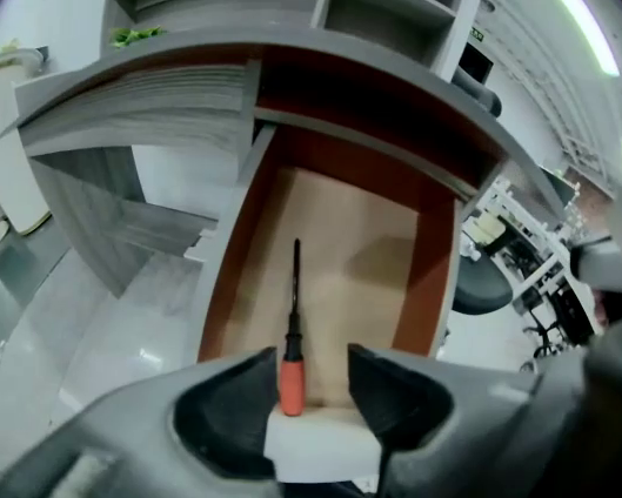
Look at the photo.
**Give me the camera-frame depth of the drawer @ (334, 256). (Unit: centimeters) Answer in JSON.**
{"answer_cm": 17.6}

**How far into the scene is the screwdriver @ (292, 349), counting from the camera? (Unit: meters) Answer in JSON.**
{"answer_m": 0.142}

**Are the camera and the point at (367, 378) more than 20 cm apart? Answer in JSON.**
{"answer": false}

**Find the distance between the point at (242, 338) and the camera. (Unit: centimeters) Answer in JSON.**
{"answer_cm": 14.9}

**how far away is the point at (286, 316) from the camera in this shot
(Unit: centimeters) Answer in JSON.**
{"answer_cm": 16.0}

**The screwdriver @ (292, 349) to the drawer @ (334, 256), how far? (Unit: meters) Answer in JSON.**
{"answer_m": 0.097}

